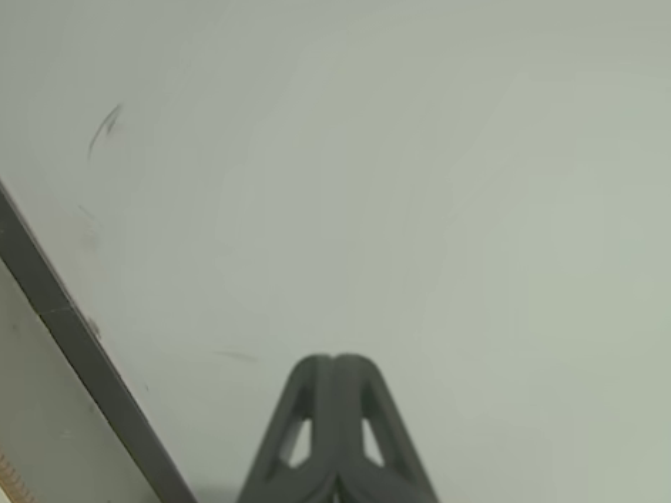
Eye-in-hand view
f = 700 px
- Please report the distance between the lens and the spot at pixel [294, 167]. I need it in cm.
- about 59.8 cm
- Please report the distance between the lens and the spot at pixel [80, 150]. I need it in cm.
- about 61.9 cm
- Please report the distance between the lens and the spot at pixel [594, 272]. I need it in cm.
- about 61.1 cm
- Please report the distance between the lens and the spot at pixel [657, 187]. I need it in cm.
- about 55.8 cm
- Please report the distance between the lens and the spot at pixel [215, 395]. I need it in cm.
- about 76.4 cm
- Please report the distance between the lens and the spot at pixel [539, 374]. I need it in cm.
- about 68.4 cm
